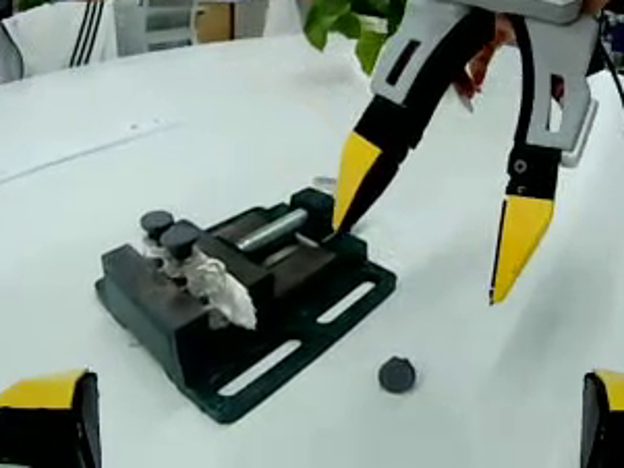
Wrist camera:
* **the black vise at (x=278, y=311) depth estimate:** 0.238 m
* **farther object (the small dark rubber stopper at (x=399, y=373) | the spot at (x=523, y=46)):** the small dark rubber stopper at (x=399, y=373)
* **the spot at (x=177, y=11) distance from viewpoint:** 2.731 m
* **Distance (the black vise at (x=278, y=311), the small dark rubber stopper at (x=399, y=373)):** 0.073 m
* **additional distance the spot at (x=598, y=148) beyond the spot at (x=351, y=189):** 0.348 m
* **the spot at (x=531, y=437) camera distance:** 0.180 m
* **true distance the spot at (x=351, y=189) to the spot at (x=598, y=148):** 0.551 m
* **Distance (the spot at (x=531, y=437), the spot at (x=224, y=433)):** 0.147 m
